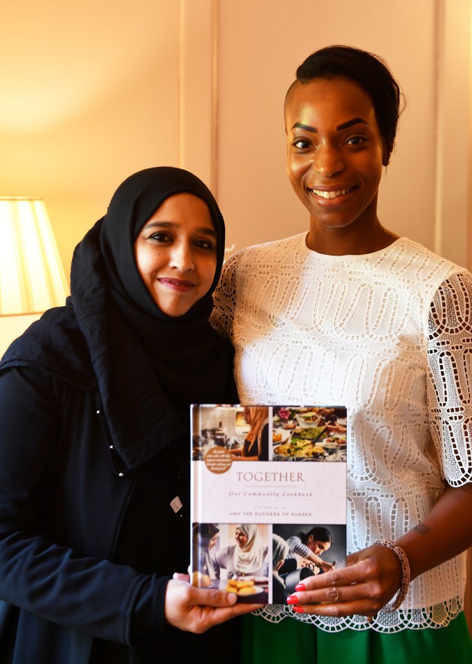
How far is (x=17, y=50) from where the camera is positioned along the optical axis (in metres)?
2.04

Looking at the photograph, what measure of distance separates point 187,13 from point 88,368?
4.37 ft

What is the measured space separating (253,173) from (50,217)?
2.10 feet

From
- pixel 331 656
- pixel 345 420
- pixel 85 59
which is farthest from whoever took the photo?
pixel 85 59

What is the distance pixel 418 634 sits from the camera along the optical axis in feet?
4.46

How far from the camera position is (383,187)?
2.13 metres

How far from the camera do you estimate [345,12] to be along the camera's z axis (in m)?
2.10

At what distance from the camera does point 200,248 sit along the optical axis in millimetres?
1395

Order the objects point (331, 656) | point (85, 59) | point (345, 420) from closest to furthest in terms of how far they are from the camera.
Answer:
point (345, 420) → point (331, 656) → point (85, 59)

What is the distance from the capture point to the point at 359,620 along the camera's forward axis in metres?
1.35

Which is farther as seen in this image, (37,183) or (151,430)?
(37,183)

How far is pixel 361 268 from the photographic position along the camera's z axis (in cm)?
146

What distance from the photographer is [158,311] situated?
1.34 m

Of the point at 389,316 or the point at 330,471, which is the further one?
the point at 389,316

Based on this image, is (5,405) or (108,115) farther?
(108,115)

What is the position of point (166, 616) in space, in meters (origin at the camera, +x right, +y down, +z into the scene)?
(-0.11, 0.47, 1.13)

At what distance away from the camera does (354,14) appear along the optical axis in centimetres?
210

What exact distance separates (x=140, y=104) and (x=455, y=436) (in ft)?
4.59

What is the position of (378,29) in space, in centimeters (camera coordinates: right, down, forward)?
(43, -92, 209)

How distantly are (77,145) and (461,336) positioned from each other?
134 centimetres

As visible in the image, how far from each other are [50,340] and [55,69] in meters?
1.14

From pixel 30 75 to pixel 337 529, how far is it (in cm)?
163

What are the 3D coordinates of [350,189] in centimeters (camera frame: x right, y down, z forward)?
(23, -29, 141)
